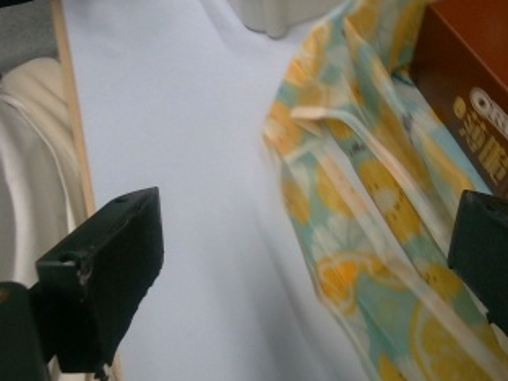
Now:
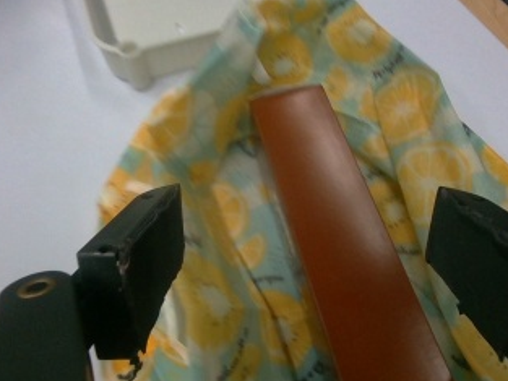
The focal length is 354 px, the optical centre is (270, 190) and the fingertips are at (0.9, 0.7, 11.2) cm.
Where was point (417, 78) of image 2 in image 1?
out of view
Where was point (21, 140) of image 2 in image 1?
[169, 92]
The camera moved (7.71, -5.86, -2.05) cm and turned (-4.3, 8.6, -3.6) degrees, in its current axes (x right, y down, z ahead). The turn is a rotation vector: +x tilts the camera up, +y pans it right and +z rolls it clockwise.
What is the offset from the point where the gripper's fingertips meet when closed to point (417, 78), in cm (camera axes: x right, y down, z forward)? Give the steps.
Match in image 1: out of view, so can't triangulate
Depth ≈ 21.8 cm
Right of the camera = (x - centre x) × depth / focal length = (417 - 270) × 21.8 / 354 = 9.1 cm
Down from the camera = (y - centre y) × depth / focal length = (78 - 190) × 21.8 / 354 = -6.9 cm
From the fingertips = (right, down, depth) - fingertips = (9.1, -6.9, 21.8) - (0.9, 0.7, 11.2) = (8.2, -7.6, 10.6) cm
Would closing now pinch that exact spot? no
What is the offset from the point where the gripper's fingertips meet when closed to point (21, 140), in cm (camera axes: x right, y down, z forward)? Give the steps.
Match in image 1: (169, 92)
Lens distortion: small
Without the rotation = (169, 92) rotated by (4.3, -8.6, 3.6) degrees = (113, 48)
Parallax in x = 113 - 21 = 92 px
Pixels from centre = 113 - 270 = -157 px
Depth = (focal length × move right - pixels from centre × move ahead) / parallax = (354 × 7.71 - (-157) × (-2.05)) / 92 = (2729.34 - 321.85) / 92 = 2407.49 / 92 = 26.2 cm
Right of the camera ≈ -18.6 cm
Down from the camera ≈ -3.8 cm
From the fingertips = (right, down, depth) - fingertips = (-18.6, -3.8, 26.2) - (0.9, 0.7, 11.2) = (-19.5, -4.5, 15.0) cm
Would closing now pinch that exact spot? no
